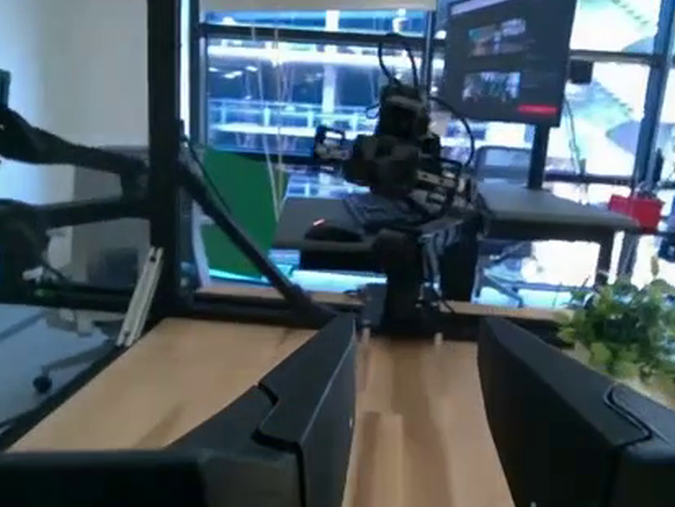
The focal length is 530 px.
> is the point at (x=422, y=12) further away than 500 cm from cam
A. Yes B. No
B. No
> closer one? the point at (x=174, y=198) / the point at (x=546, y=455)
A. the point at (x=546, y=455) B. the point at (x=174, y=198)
A. the point at (x=546, y=455)
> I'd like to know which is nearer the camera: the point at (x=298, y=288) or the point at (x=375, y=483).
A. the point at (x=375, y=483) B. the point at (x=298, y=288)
A. the point at (x=375, y=483)
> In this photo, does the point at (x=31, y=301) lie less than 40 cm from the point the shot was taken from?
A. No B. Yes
A. No
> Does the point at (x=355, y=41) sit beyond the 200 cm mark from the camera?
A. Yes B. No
A. Yes
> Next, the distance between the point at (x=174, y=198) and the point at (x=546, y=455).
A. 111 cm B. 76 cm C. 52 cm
B. 76 cm
